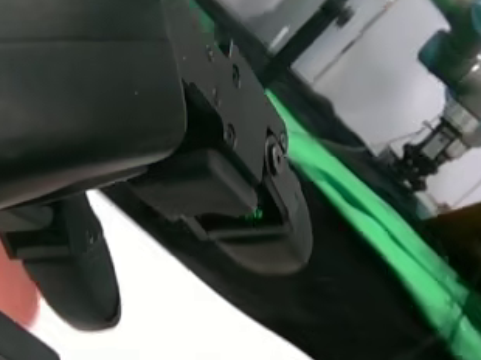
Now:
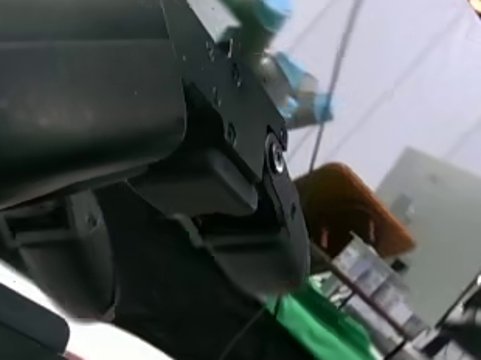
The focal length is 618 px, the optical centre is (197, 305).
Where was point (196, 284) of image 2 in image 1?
[366, 300]
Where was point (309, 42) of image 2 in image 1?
out of view
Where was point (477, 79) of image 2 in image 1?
out of view
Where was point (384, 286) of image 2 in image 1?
out of view
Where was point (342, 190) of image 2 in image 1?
out of view
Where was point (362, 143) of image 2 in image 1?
out of view
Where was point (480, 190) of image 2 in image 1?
out of view
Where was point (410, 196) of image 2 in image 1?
out of view
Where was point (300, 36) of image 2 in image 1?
out of view
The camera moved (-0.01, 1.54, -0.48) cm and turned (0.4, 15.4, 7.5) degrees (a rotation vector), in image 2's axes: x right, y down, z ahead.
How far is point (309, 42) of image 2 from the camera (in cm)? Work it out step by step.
Match in image 1: out of view, so can't triangulate
Estimated depth ≈ 201.7 cm
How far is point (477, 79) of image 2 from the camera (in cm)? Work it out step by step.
Match in image 1: out of view, so can't triangulate
Estimated depth ≈ 225.1 cm
